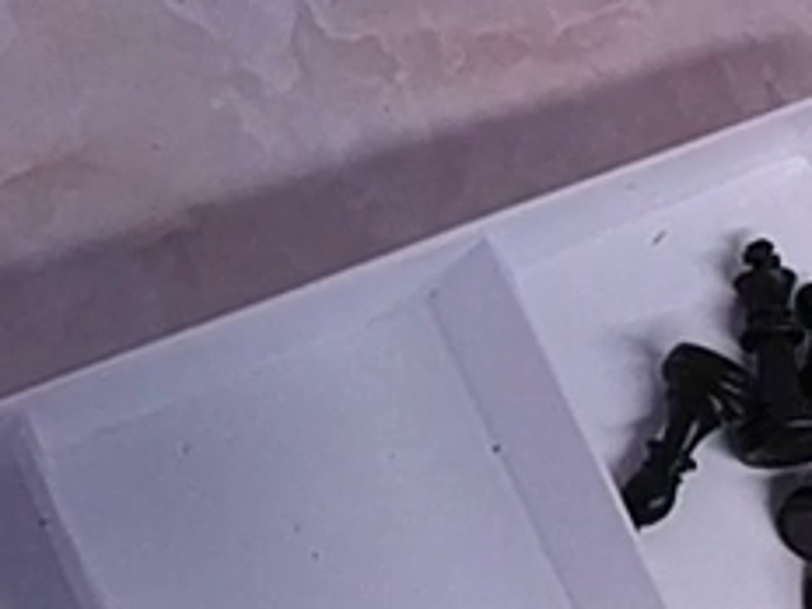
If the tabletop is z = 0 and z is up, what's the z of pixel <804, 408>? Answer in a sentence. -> It's 0.016 metres up.
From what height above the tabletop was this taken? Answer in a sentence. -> It's 0.208 metres up.
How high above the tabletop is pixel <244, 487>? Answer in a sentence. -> Its height is 0.000 metres.
